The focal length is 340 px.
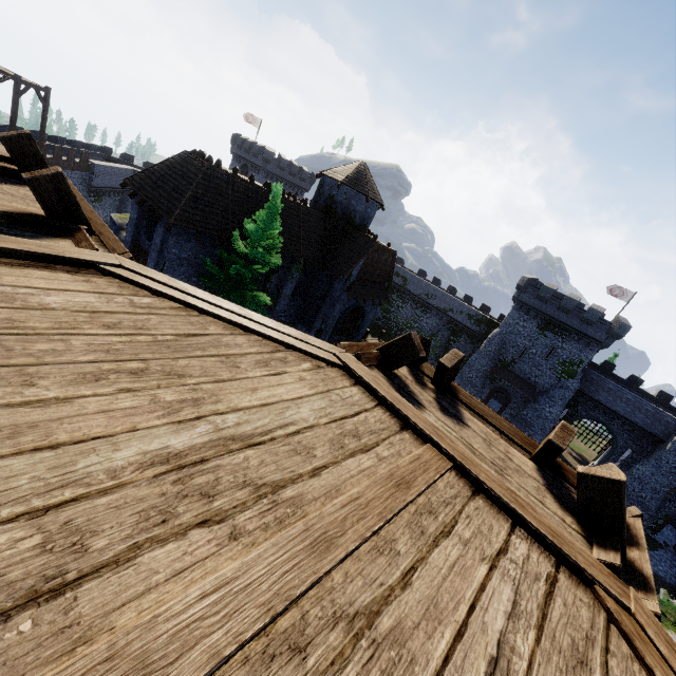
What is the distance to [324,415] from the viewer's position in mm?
2488

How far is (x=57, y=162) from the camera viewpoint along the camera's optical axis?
33219 mm

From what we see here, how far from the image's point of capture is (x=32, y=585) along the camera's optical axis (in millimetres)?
1017

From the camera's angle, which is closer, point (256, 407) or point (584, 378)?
point (256, 407)

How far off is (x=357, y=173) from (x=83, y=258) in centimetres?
2789

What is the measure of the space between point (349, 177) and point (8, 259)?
89.8 feet

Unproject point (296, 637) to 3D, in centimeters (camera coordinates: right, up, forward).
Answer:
(-15, -106, 120)

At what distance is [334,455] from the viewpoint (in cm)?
215

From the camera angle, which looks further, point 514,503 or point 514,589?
point 514,503

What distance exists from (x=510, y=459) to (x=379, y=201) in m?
28.1

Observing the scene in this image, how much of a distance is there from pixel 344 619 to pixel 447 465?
1.50m

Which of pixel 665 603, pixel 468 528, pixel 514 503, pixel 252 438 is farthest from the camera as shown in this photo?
pixel 665 603

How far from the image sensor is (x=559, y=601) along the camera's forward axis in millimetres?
1909

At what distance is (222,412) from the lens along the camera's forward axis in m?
2.07

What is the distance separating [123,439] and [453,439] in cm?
251

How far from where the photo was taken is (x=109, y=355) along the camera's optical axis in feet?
6.68

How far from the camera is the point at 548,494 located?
288 centimetres

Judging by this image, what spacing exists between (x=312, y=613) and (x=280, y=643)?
163 millimetres

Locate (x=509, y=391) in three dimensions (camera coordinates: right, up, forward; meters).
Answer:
(21.39, -6.65, 42.12)

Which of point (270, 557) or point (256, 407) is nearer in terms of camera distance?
point (270, 557)

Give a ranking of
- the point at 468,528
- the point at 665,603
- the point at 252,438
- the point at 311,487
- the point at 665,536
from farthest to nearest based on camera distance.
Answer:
the point at 665,536
the point at 665,603
the point at 468,528
the point at 252,438
the point at 311,487

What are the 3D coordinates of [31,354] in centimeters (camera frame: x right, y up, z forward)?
(-161, -9, 178)

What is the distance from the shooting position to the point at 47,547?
1109mm
